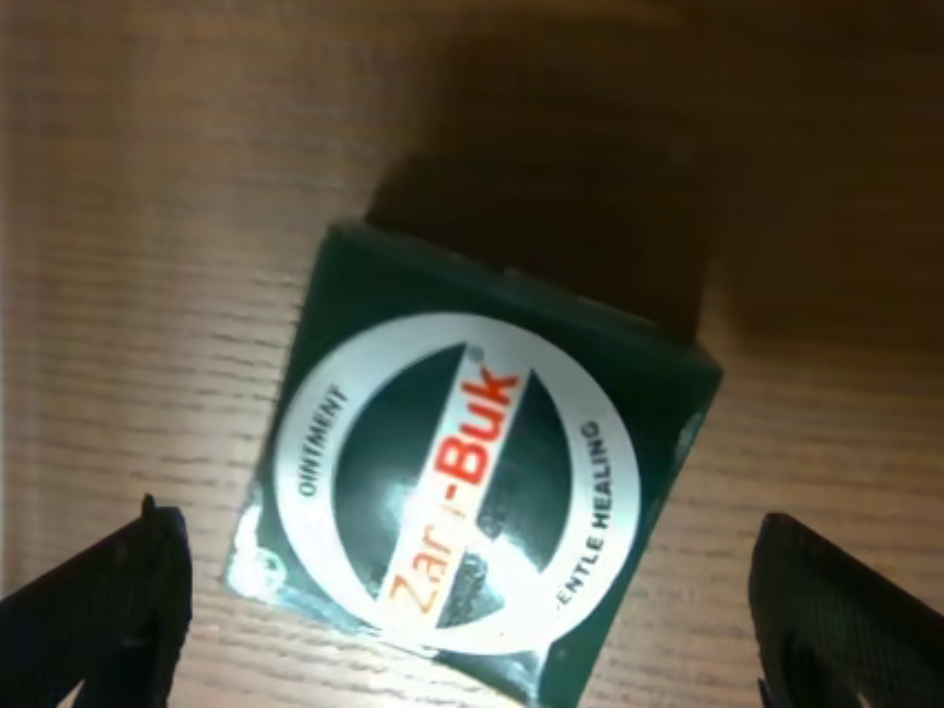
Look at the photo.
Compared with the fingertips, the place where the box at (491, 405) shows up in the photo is higher.
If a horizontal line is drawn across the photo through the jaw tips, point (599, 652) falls below it.
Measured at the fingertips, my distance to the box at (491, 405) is 2.2 centimeters.
